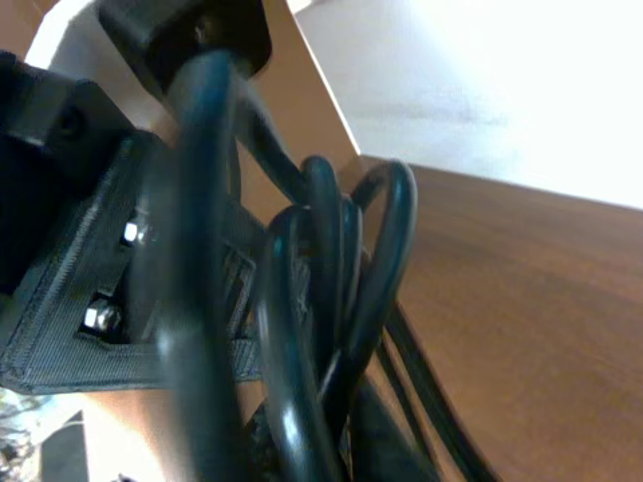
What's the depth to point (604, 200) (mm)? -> 609 mm
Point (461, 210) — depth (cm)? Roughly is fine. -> 75 cm
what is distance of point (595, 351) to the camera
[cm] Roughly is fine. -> 46 cm
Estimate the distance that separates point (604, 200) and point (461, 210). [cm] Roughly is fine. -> 21 cm
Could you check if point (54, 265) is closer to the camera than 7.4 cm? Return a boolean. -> False
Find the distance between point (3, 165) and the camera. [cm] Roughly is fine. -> 9 cm
